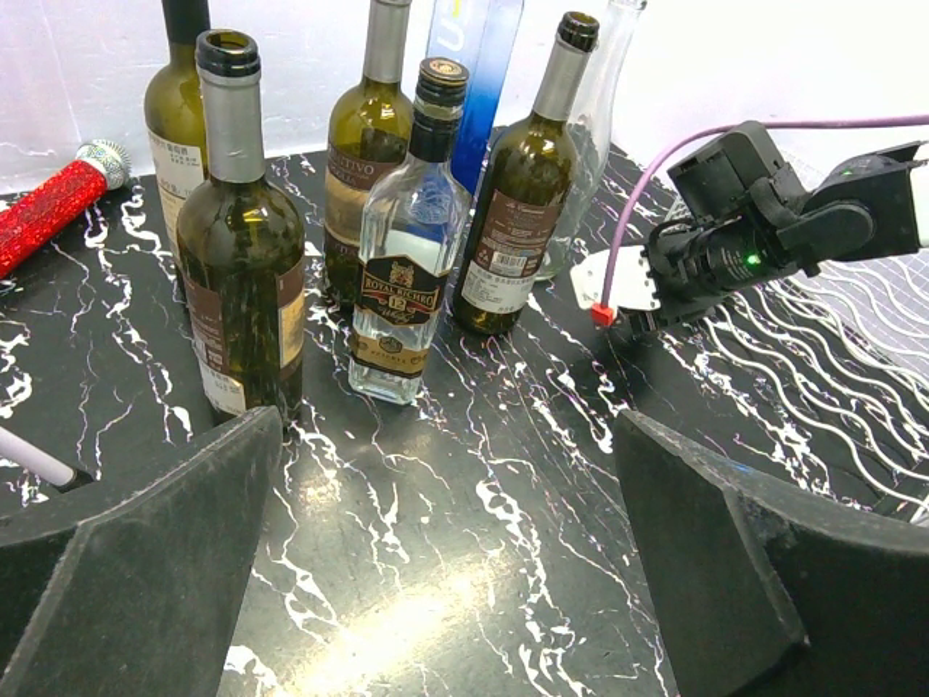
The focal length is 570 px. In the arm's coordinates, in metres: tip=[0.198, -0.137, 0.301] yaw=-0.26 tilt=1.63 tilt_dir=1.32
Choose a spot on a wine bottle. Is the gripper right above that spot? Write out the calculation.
Wine bottle: at (240, 228)
Where the gripper would land: (351, 687)
Error right in the image ≈ -0.101 m
Error up in the image ≈ 0.178 m
Image right, in the arm's axes = (cos(yaw), sin(yaw)) = (cos(-0.26), sin(-0.26)) = (0.966, -0.257)
Image up, in the arm's axes = (-sin(yaw), cos(yaw)) = (0.257, 0.966)
Move = error right × image right + error up × image up = -0.101 × (0.966, -0.257) + 0.178 × (0.257, 0.966) = (-0.052, 0.198) m
Target = tip + move = (0.198, -0.137) + (-0.052, 0.198) = (0.146, 0.061) m
Length of the move = √((-0.052)² + 0.198²) = 0.205 m
Lined up (within 0.02 m)? 0.205 ≥ 0.02, so no
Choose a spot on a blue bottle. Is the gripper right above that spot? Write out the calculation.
Blue bottle: at (472, 32)
Where the gripper would land: (351, 687)
Error right in the image ≈ 0.027 m
Error up in the image ≈ 0.441 m
Image right, in the arm's axes = (cos(yaw), sin(yaw)) = (cos(-0.26), sin(-0.26)) = (0.966, -0.257)
Image up, in the arm's axes = (-sin(yaw), cos(yaw)) = (0.257, 0.966)
Move = error right × image right + error up × image up = 0.027 × (0.966, -0.257) + 0.441 × (0.257, 0.966) = (0.139, 0.419) m
Target = tip + move = (0.198, -0.137) + (0.139, 0.419) = (0.337, 0.282) m
Length of the move = √(0.139² + 0.419²) = 0.441 m
Lined up (within 0.02 m)? 0.441 ≥ 0.02, so no
